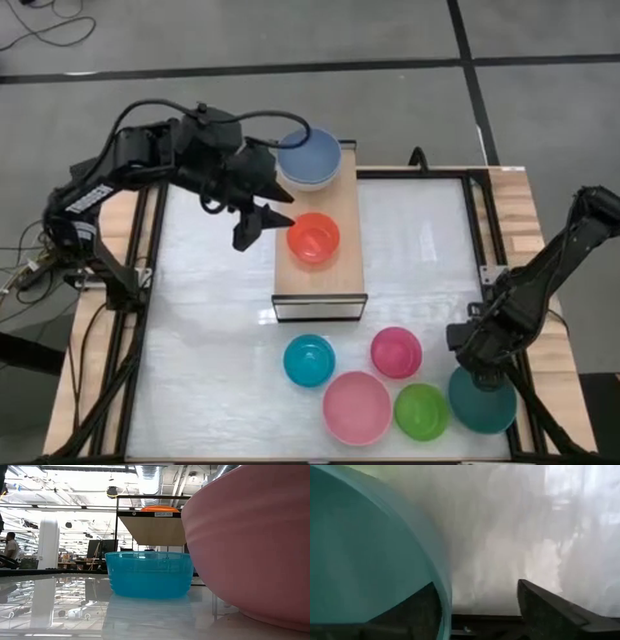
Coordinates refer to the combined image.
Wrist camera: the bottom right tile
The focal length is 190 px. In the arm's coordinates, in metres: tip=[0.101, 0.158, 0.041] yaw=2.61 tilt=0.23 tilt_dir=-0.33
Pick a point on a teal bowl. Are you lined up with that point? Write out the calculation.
Teal bowl: pixel (344, 548)
Spot straight below the gripper: (490, 554)
Error right in the image: about -0.109 m
Error up in the image: about 0.009 m
Image right, in the arm's axes = (cos(yaw), sin(yaw)) = (cos(2.61), sin(2.61)) = (-0.862, 0.507)
Image up, in the arm's axes = (-sin(yaw), cos(yaw)) = (-0.507, -0.862)
Move = error right * image right + error up * image up = -0.109 * (-0.862, 0.507) + 0.009 * (-0.507, -0.862) = (0.089, -0.063) m
New position = tip + move = (0.101, 0.158) + (0.089, -0.063) = (0.190, 0.095) m
Distance to move = sqrt(0.089^2 + (-0.063)^2) = 0.109 m
Lined up (within 0.02 m)? 0.109 >= 0.02, so no
